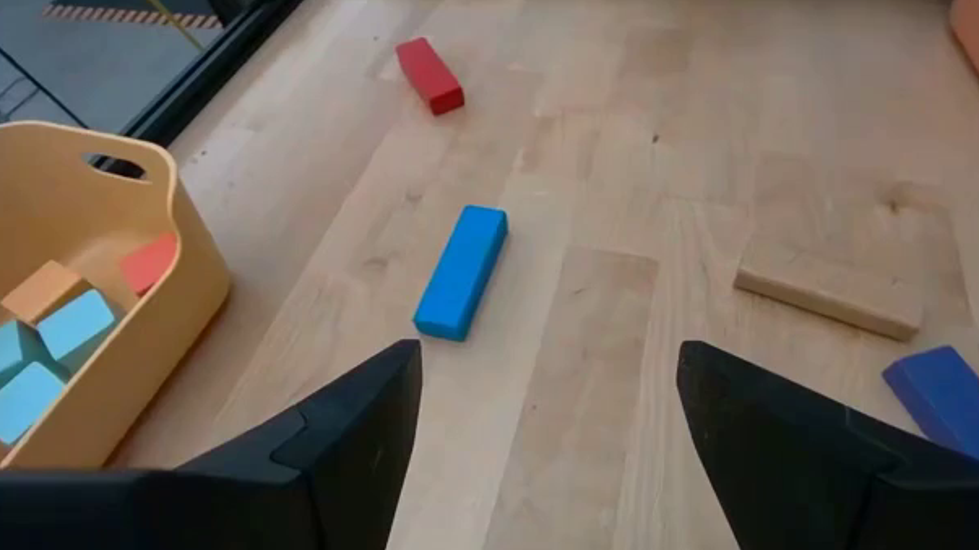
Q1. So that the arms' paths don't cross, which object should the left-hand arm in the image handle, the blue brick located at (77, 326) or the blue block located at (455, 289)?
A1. the blue brick

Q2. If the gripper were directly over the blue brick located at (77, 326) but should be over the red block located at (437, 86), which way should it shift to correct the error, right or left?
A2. right

